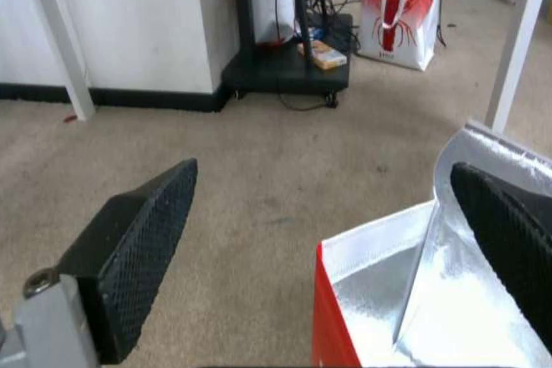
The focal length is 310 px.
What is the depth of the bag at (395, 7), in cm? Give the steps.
Physical size ≈ 28.3 cm
Edge pixels: (362, 4), (438, 12)
Apparent size = √((438 − 362)² + (12 − 4)²) = 76 px
Depth = focal length × physical size / apparent size = 310 × 28.3 / 76 = 115.4 cm
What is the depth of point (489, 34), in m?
1.506
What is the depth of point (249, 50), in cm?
102.0
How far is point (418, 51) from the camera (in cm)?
117.0
